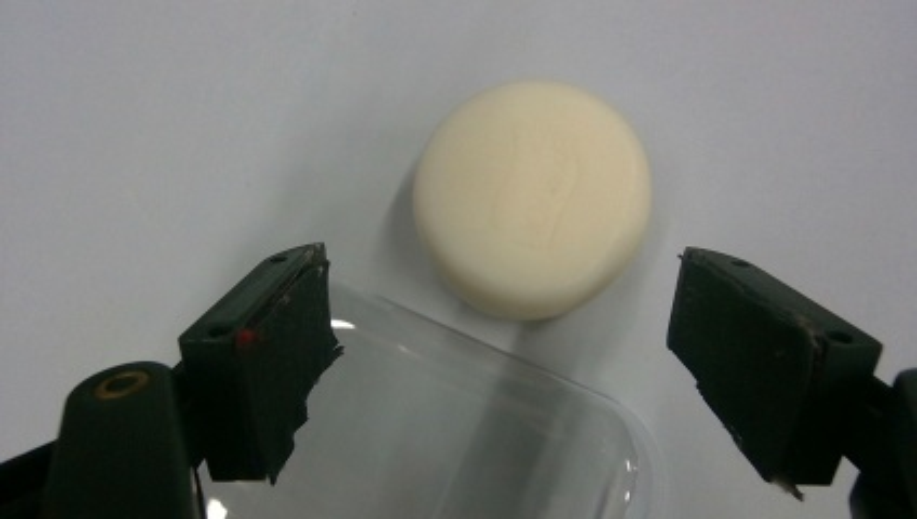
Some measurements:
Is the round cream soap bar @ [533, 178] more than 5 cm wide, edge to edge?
yes
